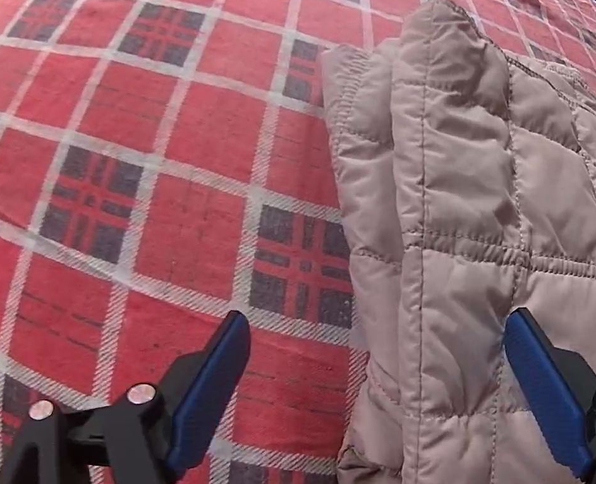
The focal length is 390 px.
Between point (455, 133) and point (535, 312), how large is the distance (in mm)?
71

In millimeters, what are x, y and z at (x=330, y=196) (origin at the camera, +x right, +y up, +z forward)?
(14, 20, 166)

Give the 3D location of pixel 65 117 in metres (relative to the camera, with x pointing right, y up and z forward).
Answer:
(-0.116, 0.056, 0.158)

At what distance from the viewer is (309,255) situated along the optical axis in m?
0.156

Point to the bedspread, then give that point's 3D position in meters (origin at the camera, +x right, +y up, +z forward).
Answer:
(124, 45), at (-0.100, 0.101, 0.176)

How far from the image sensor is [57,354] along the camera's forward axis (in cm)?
12.4

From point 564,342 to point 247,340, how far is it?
0.351 feet

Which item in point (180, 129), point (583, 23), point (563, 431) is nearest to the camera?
point (563, 431)

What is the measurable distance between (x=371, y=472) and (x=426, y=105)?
0.135 meters

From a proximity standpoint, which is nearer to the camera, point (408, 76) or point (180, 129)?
point (408, 76)

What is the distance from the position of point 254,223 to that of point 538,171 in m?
0.117

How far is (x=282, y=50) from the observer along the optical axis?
0.629 ft

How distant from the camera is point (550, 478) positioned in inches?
3.81

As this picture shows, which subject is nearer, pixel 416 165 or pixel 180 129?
pixel 416 165

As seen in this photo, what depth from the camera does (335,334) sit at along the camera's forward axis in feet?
0.481

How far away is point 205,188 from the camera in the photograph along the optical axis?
0.158m

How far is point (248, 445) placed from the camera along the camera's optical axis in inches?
4.96

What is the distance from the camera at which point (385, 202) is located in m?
0.136
